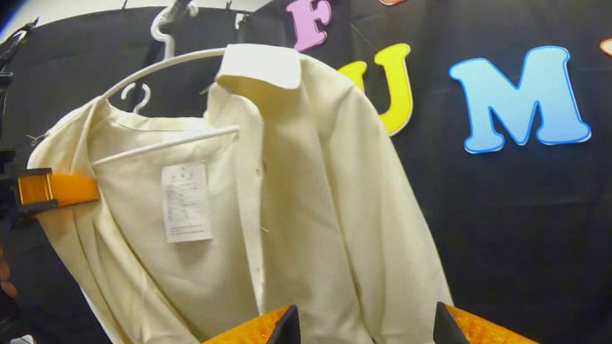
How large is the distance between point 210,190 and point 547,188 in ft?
2.576

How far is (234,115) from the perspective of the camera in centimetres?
27.1

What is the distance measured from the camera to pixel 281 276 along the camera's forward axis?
0.798ft

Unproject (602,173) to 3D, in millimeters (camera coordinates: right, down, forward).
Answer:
(759, -19, 416)

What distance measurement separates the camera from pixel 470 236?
728 millimetres

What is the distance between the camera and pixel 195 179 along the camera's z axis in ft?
0.973

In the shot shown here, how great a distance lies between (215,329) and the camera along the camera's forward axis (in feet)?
0.957

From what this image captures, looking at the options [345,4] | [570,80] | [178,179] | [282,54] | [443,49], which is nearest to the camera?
[282,54]

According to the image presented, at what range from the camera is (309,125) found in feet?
0.786

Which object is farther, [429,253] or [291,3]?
[291,3]

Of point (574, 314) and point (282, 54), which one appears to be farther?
point (574, 314)

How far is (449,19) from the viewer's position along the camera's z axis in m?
0.696

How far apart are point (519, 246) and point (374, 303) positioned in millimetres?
651

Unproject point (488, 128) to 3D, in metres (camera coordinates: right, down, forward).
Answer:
(0.500, -0.152, 0.652)

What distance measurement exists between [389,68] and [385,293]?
851mm

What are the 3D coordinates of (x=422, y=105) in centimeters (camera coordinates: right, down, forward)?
(35.5, -24.4, 79.6)

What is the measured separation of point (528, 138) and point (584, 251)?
431 millimetres

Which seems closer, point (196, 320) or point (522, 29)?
point (196, 320)

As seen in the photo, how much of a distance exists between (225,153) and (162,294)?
210 millimetres

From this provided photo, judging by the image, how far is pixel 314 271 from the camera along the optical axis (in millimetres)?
250

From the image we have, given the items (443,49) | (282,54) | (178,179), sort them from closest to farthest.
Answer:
(282,54)
(178,179)
(443,49)

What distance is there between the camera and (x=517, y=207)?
0.610 m

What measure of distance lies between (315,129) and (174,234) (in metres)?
0.206
